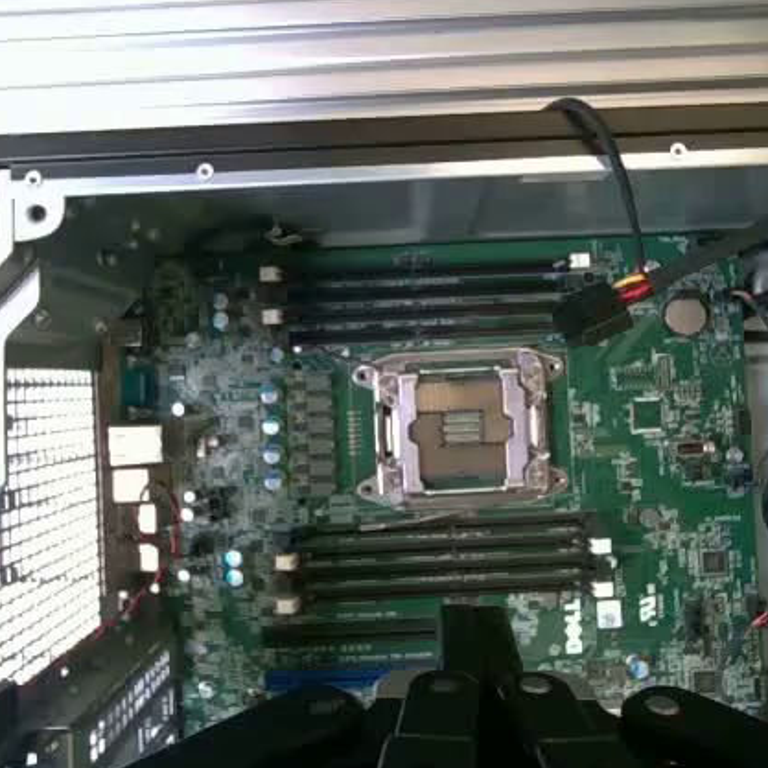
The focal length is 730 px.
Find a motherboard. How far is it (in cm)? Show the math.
Position in the image: (393, 446)
Endpoints: (172, 491), (750, 466)
Span in the image = √((750 − 172)² + (491 − 466)²) = 579 px
True span ≈ 28.5 cm
Distance = focal length × true span / span in the image = 730 × 28.5 / 579 = 35.9 cm
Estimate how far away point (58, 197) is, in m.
0.211
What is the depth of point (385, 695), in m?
0.109
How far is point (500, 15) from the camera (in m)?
0.386
